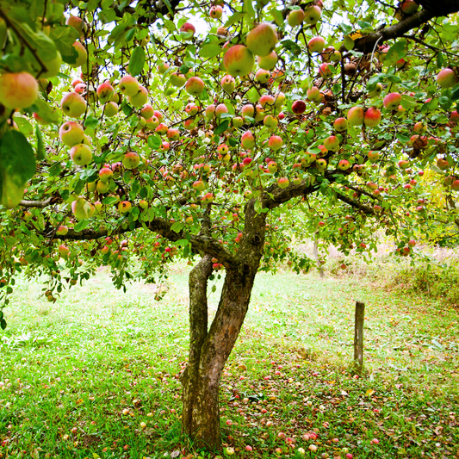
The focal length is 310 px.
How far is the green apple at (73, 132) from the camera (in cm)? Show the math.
Endpoints: (70, 120), (70, 147)
Actual size ≈ 8.4 cm
Size in the image = 147 - 120 = 27 px
Distance = focal length × actual size / size in the image = 310 × 8.4 / 27 = 96.4 cm
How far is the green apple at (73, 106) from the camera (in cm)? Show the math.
Endpoints: (73, 91), (73, 117)
Actual size ≈ 8.4 cm
Size in the image = 117 - 91 = 26 px
Distance = focal length × actual size / size in the image = 310 × 8.4 / 26 = 100.2 cm
